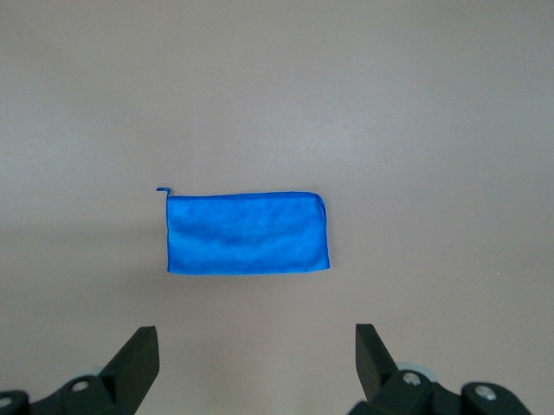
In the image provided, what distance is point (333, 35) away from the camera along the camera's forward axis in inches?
23.28

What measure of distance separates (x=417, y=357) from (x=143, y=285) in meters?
0.56

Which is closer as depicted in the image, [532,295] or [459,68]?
[459,68]

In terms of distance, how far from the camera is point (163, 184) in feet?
2.04

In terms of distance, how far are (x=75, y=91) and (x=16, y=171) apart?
0.19 m

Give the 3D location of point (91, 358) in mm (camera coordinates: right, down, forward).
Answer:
(-374, 298, 661)

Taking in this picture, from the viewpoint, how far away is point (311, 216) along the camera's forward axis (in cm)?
62.6

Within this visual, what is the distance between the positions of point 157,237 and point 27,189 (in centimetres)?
25.8

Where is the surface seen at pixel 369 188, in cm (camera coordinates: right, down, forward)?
(16.7, -3.7, 62.2)

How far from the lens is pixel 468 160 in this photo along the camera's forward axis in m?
0.62

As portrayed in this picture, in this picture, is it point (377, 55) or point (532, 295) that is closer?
point (377, 55)

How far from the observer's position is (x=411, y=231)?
631 mm

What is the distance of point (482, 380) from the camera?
66.6 centimetres

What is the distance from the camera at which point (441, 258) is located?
2.092 ft

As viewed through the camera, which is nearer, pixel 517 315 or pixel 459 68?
pixel 459 68

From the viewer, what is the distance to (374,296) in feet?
2.12

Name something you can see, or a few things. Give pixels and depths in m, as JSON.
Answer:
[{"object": "towel", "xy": [249, 233], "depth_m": 0.630}]

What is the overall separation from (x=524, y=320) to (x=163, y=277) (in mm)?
710
